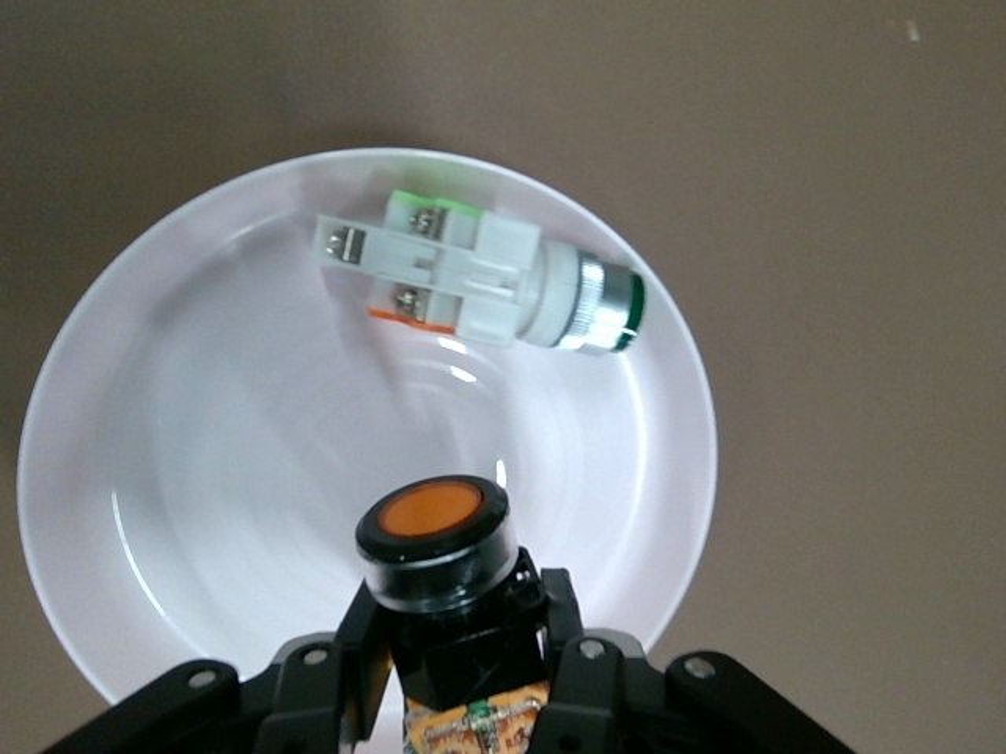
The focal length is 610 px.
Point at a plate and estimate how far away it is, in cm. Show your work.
Position in the image: (225, 409)
Edge pixels: (22, 447), (705, 377)
Size in the image = sqrt((705 - 22)**2 + (447 - 377)**2) = 687 px
True size ~ 17.7 cm
Distance = focal length * true size / size in the image = 610 * 17.7 / 687 = 15.7 cm
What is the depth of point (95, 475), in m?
0.156
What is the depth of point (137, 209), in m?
0.152
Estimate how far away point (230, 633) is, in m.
0.175
